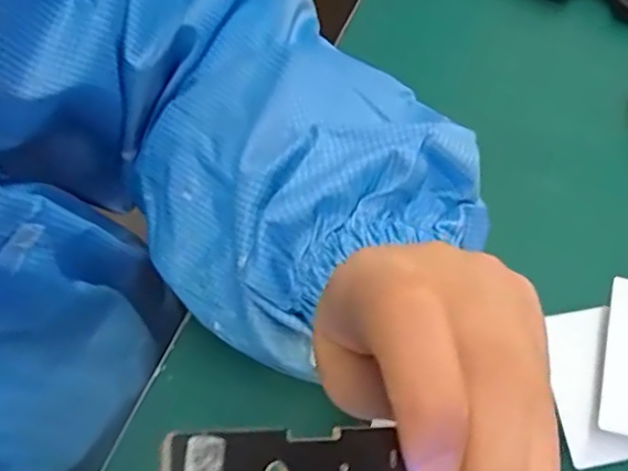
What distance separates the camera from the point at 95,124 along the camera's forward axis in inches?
13.18

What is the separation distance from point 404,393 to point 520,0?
325mm

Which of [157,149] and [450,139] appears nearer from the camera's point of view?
[450,139]

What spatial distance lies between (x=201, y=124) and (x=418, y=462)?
0.668ft

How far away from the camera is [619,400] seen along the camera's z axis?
0.25 meters

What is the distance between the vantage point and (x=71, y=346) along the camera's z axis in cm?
29.5

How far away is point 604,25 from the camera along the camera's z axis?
1.204ft

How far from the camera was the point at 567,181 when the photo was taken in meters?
0.33

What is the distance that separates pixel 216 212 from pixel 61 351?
8.9cm

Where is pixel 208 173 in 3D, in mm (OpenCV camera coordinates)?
(-45, -27, 293)

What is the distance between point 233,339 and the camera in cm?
27.4

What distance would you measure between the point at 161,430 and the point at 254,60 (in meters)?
0.17

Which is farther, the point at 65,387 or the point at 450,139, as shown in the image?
the point at 65,387

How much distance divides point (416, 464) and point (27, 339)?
20.2cm

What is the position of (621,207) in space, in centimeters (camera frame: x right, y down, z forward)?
(16.4, -1.5, 32.3)

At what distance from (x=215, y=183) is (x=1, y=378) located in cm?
11.4

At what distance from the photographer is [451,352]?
0.13 meters

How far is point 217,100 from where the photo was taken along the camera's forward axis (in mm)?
298

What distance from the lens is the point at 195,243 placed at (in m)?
0.29

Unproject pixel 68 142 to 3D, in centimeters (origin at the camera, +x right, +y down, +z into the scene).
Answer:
(-11.9, -4.5, 34.1)
